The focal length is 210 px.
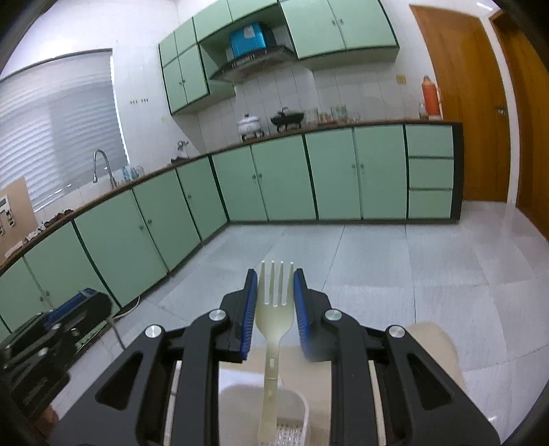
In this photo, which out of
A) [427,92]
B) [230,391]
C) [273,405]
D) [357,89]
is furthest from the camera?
[357,89]

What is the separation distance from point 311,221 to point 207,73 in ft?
5.809

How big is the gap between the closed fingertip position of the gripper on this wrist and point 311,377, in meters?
0.201

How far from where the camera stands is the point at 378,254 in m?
1.205

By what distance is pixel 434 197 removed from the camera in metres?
1.198

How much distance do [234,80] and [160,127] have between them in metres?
0.949

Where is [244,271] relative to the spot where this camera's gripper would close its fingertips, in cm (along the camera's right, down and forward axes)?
(-20.8, 27.6, 125.4)

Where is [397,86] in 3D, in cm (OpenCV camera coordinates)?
(108.0, -122.0, 132.8)

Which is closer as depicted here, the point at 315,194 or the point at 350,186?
the point at 350,186

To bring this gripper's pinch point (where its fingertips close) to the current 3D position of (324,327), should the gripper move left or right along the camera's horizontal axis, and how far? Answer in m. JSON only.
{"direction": "right", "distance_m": 0.019}

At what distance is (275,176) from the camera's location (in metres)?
1.703

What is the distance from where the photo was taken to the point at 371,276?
105.3 centimetres

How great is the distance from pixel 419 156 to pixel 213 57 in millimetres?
2146

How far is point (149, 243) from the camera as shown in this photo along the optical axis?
131.0cm

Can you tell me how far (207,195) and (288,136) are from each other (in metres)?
0.923

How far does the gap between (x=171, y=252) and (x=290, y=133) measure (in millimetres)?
1285

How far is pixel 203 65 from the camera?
1548 millimetres

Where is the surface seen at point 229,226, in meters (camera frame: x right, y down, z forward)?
(-0.488, 0.017, 2.189)

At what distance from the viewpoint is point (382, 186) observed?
1.358 meters

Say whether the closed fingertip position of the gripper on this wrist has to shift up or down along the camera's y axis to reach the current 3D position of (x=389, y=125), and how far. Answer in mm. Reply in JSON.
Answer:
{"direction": "up", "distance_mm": 690}

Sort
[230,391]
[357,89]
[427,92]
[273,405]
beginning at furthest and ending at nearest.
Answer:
[357,89], [427,92], [230,391], [273,405]

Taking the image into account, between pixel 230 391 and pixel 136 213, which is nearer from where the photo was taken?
pixel 230 391

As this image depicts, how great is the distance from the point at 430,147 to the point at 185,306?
189.8 centimetres

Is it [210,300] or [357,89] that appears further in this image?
[357,89]

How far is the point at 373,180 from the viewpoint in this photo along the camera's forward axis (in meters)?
1.372

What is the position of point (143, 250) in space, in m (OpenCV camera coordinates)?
(-0.930, 0.183, 1.262)

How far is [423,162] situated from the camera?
1134 millimetres
